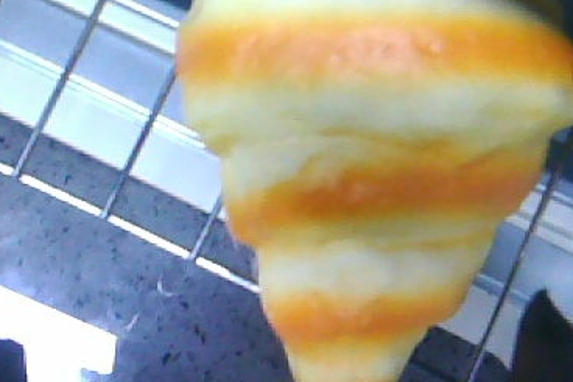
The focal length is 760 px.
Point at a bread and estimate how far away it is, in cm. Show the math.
Location: (382, 74)
Edges: (218, 153), (560, 15)
Apparent size = √((560 − 218)² + (153 − 15)²) = 369 px
True size ≈ 7.1 cm
Distance = focal length × true size ÷ apparent size = 760 × 7.1 ÷ 369 = 14.6 cm
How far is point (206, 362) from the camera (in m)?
0.248
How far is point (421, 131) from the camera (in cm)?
13.8
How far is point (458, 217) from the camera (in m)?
0.145
